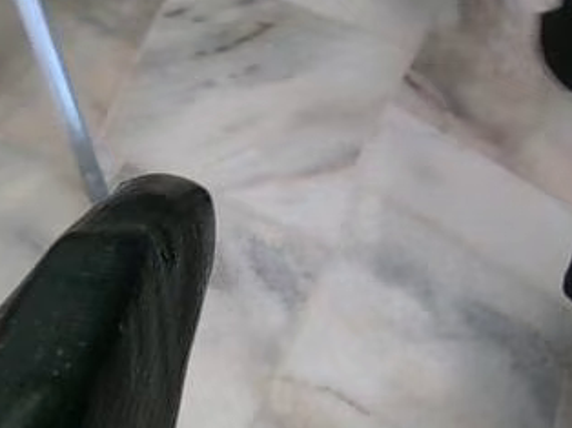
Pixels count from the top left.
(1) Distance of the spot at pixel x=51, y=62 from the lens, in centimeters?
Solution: 73.5 cm.
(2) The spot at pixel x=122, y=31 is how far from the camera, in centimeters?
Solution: 97.2 cm.
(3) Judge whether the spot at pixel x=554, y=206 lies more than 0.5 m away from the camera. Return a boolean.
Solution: True
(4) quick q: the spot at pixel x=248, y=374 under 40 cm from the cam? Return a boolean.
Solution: False
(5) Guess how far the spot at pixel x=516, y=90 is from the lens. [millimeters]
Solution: 925 mm.
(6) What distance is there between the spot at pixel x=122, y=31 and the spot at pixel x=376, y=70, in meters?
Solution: 0.331 m.
